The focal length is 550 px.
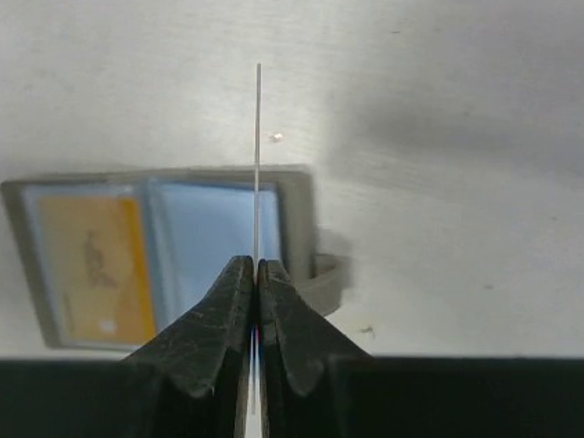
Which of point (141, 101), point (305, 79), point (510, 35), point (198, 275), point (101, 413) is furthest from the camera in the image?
point (198, 275)

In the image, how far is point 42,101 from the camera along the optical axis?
0.867ft

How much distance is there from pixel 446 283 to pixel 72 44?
20.7cm

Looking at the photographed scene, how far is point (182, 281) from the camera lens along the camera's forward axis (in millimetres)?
275

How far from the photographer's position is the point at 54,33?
249 millimetres

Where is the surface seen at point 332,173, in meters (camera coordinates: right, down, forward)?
(0.018, -0.021, 0.245)

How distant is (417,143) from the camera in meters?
0.23

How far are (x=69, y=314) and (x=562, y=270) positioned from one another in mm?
253

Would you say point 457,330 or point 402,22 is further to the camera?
point 457,330

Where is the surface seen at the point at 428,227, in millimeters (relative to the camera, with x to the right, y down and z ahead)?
(60, 4, 245)

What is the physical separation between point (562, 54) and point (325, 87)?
92 millimetres

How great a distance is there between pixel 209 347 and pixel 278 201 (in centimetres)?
16.6

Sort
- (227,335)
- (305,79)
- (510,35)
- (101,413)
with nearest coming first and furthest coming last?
(101,413)
(227,335)
(510,35)
(305,79)

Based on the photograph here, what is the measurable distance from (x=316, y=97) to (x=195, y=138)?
0.06 m

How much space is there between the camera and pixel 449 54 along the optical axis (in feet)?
0.71

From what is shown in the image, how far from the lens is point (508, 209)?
0.23 metres

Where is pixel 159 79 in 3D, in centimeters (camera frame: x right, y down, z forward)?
(-6.1, -6.4, 24.6)

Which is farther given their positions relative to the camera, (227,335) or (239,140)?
(239,140)

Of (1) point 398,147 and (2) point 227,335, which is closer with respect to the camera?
(2) point 227,335

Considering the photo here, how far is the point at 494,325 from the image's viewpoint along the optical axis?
0.841 ft

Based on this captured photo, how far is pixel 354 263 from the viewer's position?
0.26 meters

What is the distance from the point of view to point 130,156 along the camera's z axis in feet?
0.87

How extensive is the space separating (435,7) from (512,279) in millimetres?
122
